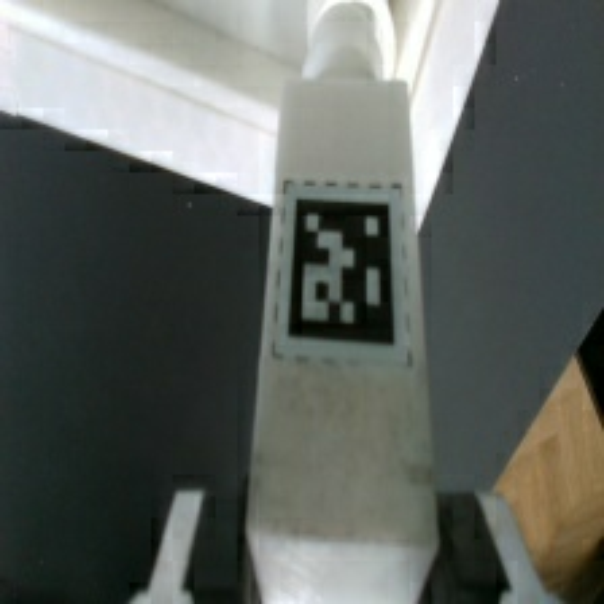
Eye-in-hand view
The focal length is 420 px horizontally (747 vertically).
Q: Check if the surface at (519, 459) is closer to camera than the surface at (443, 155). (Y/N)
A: N
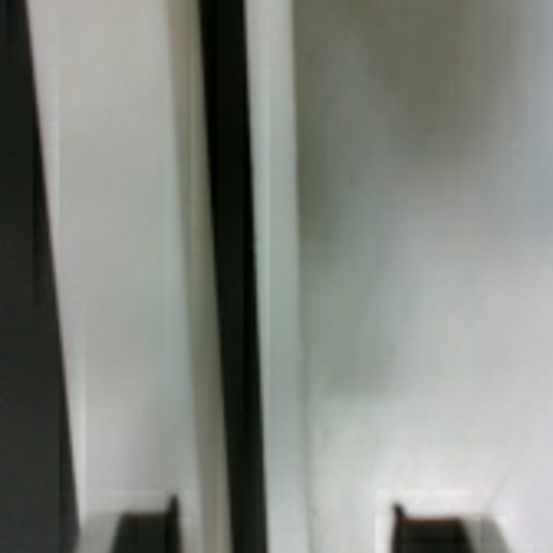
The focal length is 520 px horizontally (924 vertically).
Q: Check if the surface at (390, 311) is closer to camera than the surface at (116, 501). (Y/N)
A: N
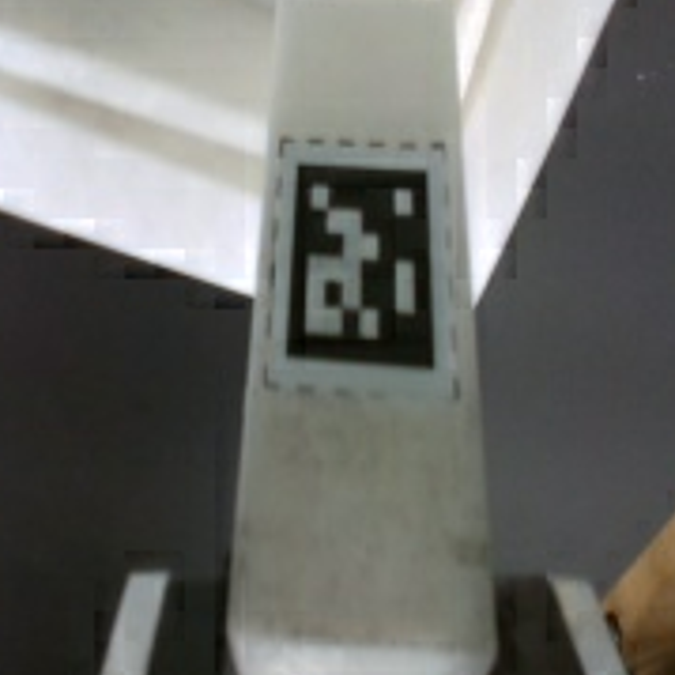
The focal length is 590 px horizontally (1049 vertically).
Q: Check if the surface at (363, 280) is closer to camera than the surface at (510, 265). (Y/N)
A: Y
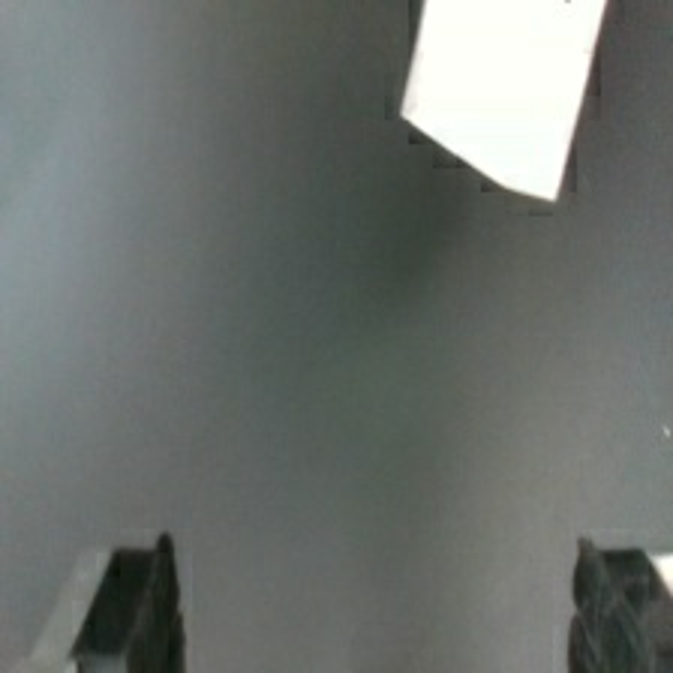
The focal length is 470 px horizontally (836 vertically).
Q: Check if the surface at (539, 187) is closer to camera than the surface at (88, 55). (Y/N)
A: Y
